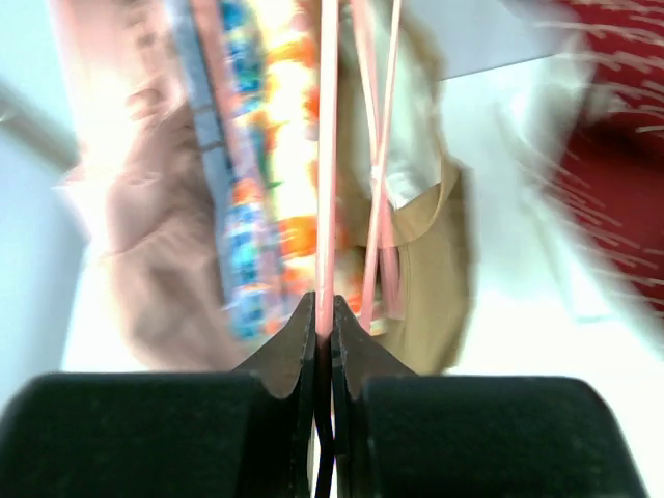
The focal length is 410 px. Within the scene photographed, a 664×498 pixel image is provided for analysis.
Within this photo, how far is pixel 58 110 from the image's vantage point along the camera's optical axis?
68.3cm

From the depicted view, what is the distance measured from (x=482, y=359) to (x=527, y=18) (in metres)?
0.495

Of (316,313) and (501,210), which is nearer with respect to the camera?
(316,313)

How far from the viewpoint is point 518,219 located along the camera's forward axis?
0.562 meters

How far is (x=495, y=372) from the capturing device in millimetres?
493

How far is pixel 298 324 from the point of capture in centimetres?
11.0

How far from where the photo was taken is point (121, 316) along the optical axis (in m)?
0.228

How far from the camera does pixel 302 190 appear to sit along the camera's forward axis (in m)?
0.264

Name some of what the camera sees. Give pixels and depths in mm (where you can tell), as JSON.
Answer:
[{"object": "skirt", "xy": [611, 156], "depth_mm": 508}, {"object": "pink hanger", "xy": [326, 156]}]

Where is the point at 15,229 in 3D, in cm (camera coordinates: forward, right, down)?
(63.3, -50.5, -3.6)

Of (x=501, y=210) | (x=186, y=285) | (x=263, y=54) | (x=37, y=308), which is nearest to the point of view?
(x=186, y=285)

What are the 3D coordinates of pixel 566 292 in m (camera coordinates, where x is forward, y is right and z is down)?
(0.501, 0.292, 0.049)

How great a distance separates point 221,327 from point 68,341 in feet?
1.915

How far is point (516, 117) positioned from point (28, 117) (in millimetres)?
792

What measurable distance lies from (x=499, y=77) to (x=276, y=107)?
523 mm

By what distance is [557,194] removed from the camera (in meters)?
0.536

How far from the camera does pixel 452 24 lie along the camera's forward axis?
1.929 ft

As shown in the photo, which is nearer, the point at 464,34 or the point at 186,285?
the point at 186,285
